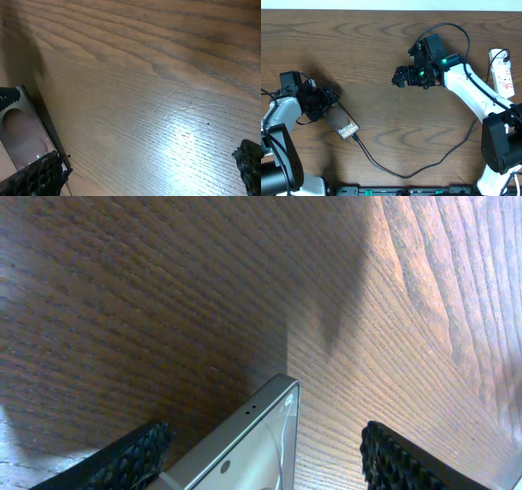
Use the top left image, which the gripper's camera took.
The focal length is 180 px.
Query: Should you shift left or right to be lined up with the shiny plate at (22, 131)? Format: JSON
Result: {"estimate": "left"}
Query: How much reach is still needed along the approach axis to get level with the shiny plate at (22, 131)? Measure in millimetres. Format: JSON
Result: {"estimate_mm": 171}
